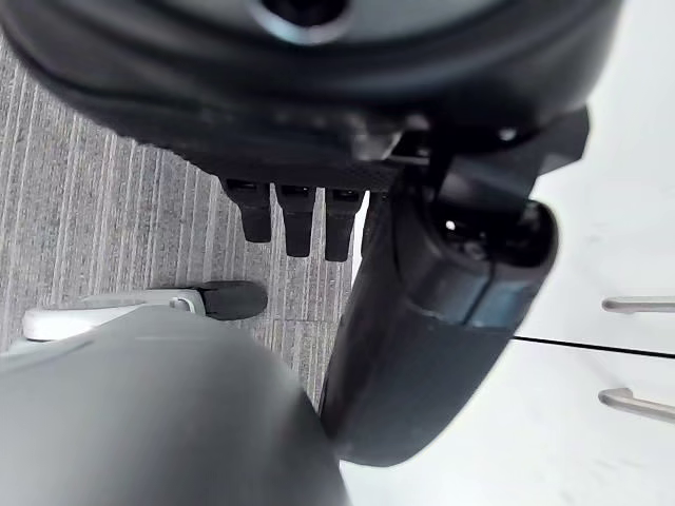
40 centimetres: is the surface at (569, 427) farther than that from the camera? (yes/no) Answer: no
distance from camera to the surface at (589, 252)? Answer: 24.5 centimetres
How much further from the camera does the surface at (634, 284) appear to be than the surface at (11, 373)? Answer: 12.6 centimetres
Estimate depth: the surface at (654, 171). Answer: 20.7 centimetres
